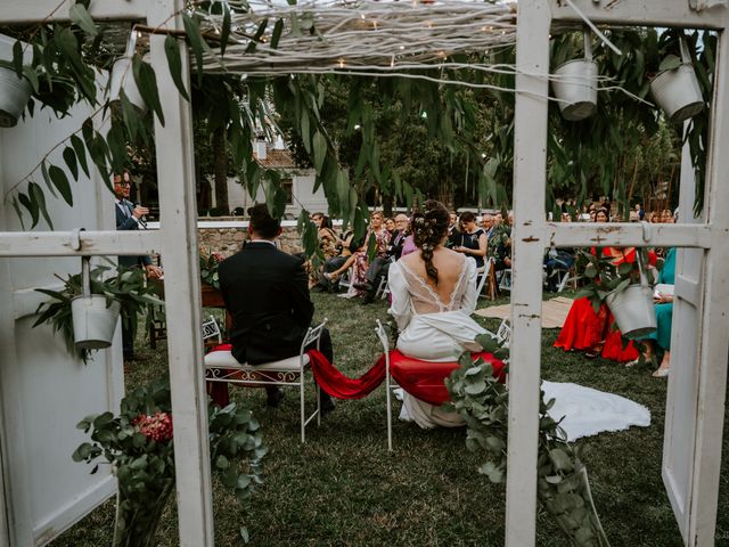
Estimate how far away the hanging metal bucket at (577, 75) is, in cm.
159.8
